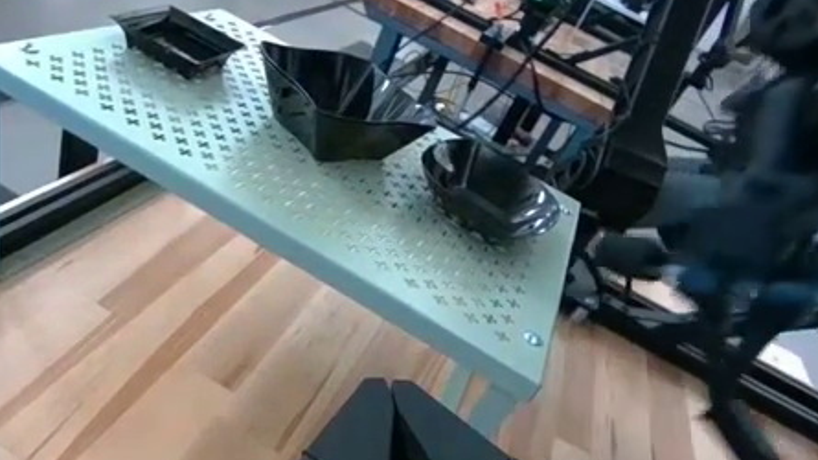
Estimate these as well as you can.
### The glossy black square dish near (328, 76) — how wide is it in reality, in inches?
3.9 inches

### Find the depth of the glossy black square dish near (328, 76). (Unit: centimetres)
37.6 centimetres

